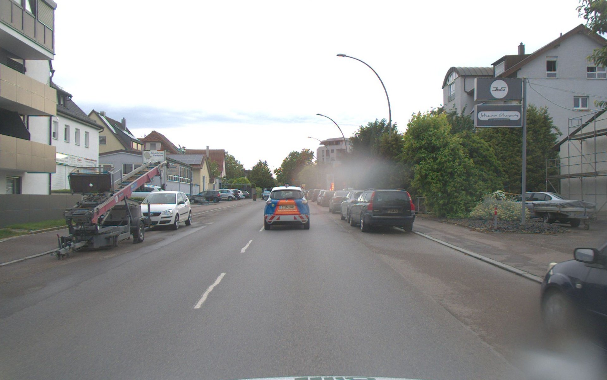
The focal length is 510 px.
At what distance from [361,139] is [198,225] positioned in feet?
86.6

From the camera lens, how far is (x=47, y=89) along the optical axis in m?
25.3

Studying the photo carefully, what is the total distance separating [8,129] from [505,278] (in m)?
23.2

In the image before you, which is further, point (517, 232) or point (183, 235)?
point (183, 235)

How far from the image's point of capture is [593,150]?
92.5ft

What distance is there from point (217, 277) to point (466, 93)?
42.8 metres

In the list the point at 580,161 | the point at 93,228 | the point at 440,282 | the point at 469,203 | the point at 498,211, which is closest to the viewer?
the point at 440,282

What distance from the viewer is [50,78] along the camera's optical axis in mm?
28975

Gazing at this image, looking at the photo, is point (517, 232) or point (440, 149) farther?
point (440, 149)

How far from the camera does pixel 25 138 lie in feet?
77.6

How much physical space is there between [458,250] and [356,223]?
27.7 feet

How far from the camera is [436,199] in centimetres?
2334

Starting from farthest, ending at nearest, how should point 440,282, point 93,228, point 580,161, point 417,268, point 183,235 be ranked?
point 580,161, point 183,235, point 93,228, point 417,268, point 440,282

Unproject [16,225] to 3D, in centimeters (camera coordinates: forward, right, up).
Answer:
(1782, -1019, -130)

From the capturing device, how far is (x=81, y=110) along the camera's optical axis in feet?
160

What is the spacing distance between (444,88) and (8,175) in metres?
40.4

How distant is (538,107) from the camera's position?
40711mm

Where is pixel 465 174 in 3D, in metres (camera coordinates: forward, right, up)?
(22.69, 6.97, 0.51)

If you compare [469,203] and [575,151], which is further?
[575,151]

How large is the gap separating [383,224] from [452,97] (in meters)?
35.1

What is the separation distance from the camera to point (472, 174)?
75.4 ft

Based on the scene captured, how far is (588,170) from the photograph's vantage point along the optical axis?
28603 mm

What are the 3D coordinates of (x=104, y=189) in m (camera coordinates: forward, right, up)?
(14.02, -5.59, -0.06)
